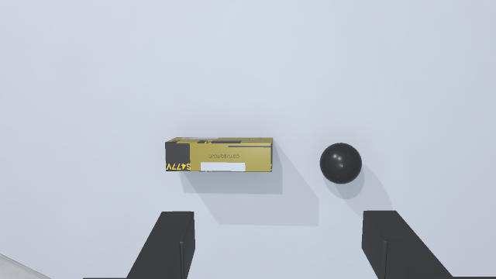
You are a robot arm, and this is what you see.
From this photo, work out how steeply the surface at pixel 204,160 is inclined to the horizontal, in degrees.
About 0°

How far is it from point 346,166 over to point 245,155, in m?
About 0.094 m

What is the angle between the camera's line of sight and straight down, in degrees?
About 9°

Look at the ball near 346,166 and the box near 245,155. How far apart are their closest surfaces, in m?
About 0.046 m

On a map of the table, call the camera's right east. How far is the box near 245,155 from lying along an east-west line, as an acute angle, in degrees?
About 0°

